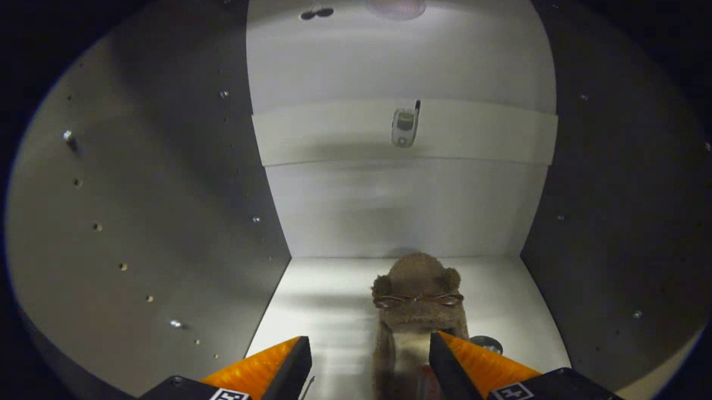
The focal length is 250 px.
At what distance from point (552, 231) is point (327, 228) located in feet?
0.909

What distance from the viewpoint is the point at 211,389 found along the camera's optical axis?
0.177 ft

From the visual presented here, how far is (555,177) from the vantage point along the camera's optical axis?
21.4 cm

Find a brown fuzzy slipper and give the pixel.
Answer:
(413, 317)

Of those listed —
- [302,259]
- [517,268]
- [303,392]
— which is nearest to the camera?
[303,392]

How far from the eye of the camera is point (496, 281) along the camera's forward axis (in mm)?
254

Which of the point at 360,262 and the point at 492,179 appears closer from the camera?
the point at 492,179

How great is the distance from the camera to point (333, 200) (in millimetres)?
294

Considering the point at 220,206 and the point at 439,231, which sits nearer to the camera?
the point at 220,206

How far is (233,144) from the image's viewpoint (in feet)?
0.732

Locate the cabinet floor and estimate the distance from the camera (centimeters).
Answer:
(325, 310), 24.6 centimeters

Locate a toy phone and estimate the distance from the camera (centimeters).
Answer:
[404, 127], 23.7 centimeters

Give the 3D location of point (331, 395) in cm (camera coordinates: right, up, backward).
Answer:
(-2.5, -18.8, -14.9)

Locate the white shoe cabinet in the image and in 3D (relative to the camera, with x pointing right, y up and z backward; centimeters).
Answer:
(402, 203), at (5.3, -0.4, -28.3)

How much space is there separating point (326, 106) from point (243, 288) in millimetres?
226

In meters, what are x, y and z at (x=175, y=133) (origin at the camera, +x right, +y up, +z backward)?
(-0.135, 0.064, -0.146)

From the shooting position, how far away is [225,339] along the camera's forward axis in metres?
0.171

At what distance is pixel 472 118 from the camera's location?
0.723ft

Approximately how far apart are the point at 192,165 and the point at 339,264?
0.229m

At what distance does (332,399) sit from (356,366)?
0.045 m

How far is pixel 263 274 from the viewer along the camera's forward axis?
10.41 inches

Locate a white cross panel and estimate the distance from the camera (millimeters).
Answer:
(333, 132), 250 millimeters
